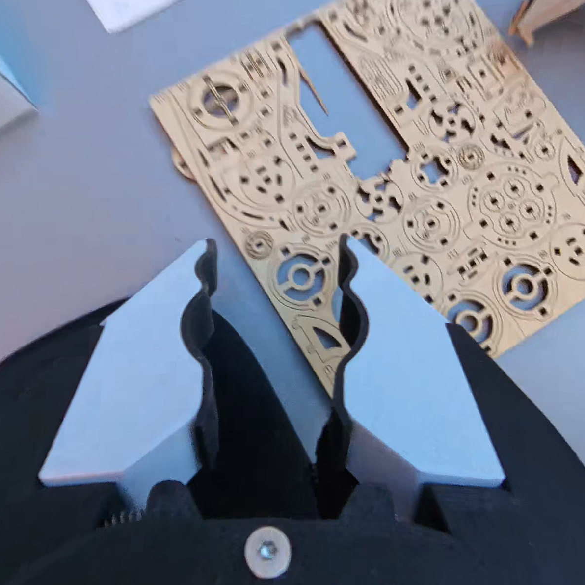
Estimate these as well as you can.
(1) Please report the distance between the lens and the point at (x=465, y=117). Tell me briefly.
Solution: The point at (x=465, y=117) sits about 19.0 centimetres away.
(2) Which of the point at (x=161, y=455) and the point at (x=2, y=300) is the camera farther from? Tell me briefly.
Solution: The more distant is the point at (x=2, y=300).
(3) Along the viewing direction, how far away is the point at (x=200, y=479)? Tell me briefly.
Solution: It's roughly 15.2 centimetres from the lens.
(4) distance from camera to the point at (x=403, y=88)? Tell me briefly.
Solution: Estimated at 18.9 centimetres.
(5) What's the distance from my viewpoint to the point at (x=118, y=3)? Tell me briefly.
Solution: Estimated at 18.7 centimetres.
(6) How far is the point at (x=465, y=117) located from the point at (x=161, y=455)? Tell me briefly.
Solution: I get 19.6 centimetres.
